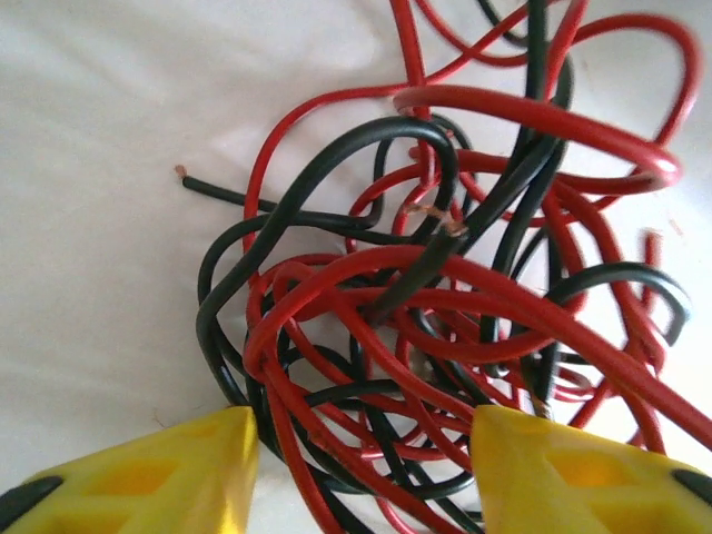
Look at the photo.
Using depth, how far is pixel x=495, y=127 from pixel x=663, y=230 in centimeters? Reply in plain English. About 8.6 centimetres, straight-line.
Which is nearer in depth, pixel x=154, y=177 or pixel x=495, y=127? Reply in plain English. That's pixel x=154, y=177.
distance from camera to pixel x=52, y=38 in centimeters? Reply in plain English. Roughly 10.3 centimetres from the viewpoint.
Find the depth of pixel x=6, y=172. (in centimeters) Reply in plain English. The camera is 9.9 centimetres from pixel x=6, y=172.
farther from camera: pixel x=663, y=230 or pixel x=36, y=429? Reply in plain English. I think pixel x=663, y=230.
How far is pixel x=200, y=115 from where the picture was taken in centimeters? Reply in plain English. Approximately 11.4 centimetres.
